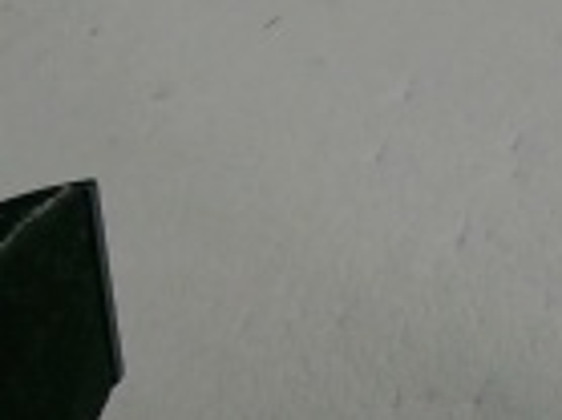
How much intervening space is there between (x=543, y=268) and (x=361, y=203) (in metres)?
0.039

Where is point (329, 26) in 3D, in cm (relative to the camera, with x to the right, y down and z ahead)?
(1.2, -4.5, 21.2)

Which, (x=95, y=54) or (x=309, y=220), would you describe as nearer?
(x=309, y=220)

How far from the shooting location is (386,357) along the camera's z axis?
0.509 feet

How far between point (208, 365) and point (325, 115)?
6.2 centimetres

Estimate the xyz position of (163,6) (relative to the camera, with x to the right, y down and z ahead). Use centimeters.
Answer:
(-2.8, -5.1, 22.7)

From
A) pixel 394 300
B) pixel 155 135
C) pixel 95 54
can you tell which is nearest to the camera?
pixel 394 300

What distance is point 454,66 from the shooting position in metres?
0.197

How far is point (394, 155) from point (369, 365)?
0.160 feet

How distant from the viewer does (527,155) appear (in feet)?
0.581

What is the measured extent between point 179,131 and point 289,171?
28 millimetres

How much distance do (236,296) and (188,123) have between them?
0.159 ft

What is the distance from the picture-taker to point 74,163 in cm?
19.7

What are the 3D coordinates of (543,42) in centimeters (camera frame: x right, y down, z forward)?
(6.1, -3.9, 19.7)

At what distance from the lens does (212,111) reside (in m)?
0.200

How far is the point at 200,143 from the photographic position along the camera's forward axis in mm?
194

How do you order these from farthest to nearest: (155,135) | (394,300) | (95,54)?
(95,54), (155,135), (394,300)

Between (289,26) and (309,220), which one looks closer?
(309,220)

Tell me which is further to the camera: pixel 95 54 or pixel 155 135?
pixel 95 54

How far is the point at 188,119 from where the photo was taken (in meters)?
0.200

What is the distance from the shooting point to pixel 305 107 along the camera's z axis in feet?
0.645

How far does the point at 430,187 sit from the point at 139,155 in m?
0.063

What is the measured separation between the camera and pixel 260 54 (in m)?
0.210
